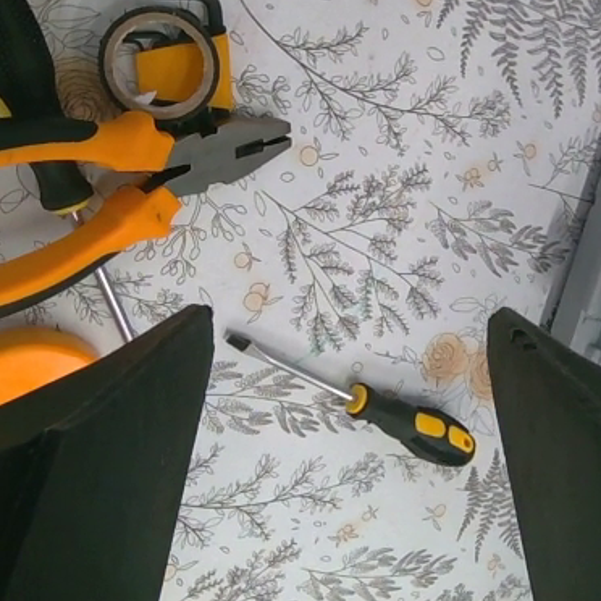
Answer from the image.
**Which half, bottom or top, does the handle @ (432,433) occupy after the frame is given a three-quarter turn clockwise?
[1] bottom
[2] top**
2

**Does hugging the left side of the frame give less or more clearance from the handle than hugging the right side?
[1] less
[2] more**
2

